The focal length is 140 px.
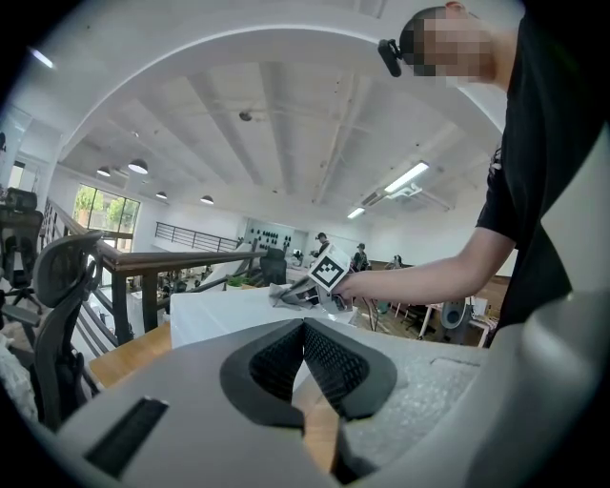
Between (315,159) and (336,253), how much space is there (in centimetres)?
388.3

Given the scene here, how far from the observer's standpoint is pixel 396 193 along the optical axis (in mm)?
2764

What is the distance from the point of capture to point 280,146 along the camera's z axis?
3132 mm

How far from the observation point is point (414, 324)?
2602mm

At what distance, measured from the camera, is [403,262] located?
12.443 feet

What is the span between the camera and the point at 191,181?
5.141 m

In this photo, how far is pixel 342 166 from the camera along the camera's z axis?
344.5 centimetres

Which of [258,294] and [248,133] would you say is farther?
[248,133]

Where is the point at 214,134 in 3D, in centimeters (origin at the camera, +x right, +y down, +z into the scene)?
(-230.7, -285.3, 283.9)

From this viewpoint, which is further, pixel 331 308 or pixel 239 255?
pixel 239 255

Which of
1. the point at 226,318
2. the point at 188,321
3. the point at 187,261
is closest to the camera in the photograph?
the point at 188,321

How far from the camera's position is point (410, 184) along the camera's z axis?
92.27 inches

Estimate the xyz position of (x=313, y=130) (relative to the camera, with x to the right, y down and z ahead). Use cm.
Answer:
(17.8, -234.8, 248.7)

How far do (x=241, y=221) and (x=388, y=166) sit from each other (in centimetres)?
525.4

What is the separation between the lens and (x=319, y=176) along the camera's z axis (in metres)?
4.223

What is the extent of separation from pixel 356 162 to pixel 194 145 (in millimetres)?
4708

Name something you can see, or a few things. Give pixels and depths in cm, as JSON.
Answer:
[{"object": "microwave", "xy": [219, 310], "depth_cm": 26.2}, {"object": "cloth", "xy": [291, 294], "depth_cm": 36.0}]

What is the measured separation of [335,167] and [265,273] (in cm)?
326.4
